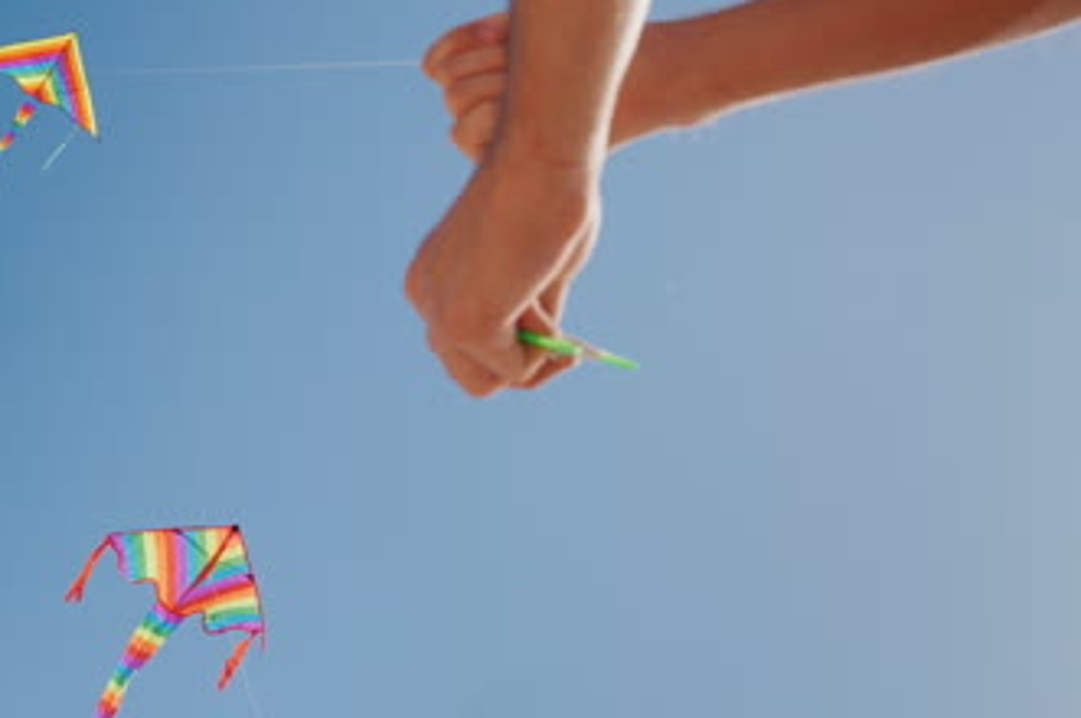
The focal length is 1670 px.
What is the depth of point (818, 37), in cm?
114.2
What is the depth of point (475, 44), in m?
1.149
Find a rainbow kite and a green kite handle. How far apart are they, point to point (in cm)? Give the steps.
Rainbow kite: pixel (40, 86), depth ≈ 324.8 cm
Green kite handle: pixel (579, 350), depth ≈ 111.2 cm
Offset across the image ≈ 85.2 cm
Depth offset = 324.8 - 111.2 = 213.6 cm
Distance = sqrt(offset across the image^2 + depth offset^2) = sqrt(85.2^2 + 213.6^2) = 230.0 cm
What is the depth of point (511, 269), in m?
1.077
